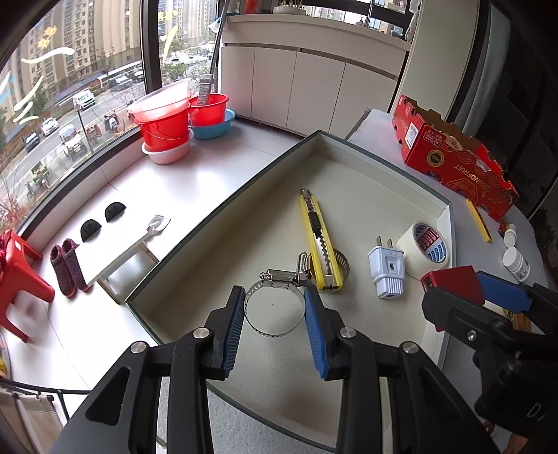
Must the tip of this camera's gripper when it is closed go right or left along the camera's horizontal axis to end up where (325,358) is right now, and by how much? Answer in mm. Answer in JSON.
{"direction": "right", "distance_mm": 19}

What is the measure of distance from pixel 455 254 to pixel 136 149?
147.3cm

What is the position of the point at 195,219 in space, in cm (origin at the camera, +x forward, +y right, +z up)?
(86.7, -33.3, 8.0)

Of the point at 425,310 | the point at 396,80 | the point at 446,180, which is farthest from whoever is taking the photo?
the point at 396,80

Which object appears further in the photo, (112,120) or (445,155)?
(112,120)

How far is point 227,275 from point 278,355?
7.0cm

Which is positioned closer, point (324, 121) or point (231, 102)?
point (324, 121)

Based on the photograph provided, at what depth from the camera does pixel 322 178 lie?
240 mm

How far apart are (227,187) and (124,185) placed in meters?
0.611

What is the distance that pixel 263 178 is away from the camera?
0.623 feet

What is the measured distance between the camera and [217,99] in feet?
3.898

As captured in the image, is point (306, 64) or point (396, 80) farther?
point (306, 64)

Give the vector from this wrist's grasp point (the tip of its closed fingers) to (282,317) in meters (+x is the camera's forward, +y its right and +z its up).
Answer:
(0.012, 0.006, -0.020)

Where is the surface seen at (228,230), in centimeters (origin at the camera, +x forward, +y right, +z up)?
(18.0, -3.9, 0.7)

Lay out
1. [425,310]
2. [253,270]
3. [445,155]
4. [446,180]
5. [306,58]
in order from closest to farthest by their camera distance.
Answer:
[425,310] < [253,270] < [445,155] < [446,180] < [306,58]

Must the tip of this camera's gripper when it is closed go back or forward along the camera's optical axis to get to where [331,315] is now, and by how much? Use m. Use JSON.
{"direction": "back", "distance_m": 0.038}

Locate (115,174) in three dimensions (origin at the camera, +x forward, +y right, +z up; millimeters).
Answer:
(994, -951, 384)

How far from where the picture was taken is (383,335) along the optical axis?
5.47 inches

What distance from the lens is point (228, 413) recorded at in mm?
100

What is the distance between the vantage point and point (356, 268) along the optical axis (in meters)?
0.173

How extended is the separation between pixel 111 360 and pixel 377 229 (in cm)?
82.8

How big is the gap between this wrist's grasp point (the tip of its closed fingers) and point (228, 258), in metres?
0.054

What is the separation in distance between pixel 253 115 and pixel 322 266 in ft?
4.833

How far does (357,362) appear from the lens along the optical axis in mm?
61

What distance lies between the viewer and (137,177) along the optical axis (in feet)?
3.270

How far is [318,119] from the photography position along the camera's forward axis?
1115 millimetres
